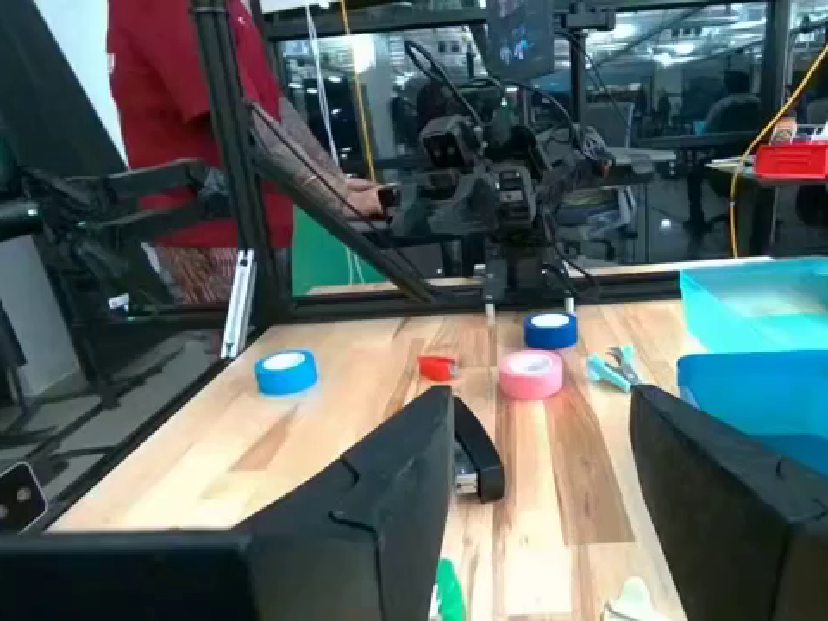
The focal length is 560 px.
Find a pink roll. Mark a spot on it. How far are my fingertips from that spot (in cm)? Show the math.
Where the fingertips would meet: pixel (552, 407), depth ≈ 10.9 cm
Pink roll: pixel (530, 370), depth ≈ 53.9 cm
Ahead = object depth − fingertip depth = 53.9 − 10.9 = 43.0 cm
Right of the fingertips ≈ 2.0 cm
Down from the fingertips ≈ 3.7 cm
Total distance = √(ahead² + right² + down²) = √(43.0² + 2.0² + 3.7²) = 43.2 cm
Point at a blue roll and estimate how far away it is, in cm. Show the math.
Pixel: (288, 368)
Edges: (256, 372), (316, 372)
Size in the image = 316 − 256 = 60 px
True size ≈ 5.9 cm
Depth = focal length × true size / size in the image = 560 × 5.9 / 60 = 55.1 cm
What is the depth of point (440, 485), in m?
0.090
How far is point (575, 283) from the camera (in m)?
0.807
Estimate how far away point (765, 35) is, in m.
3.337
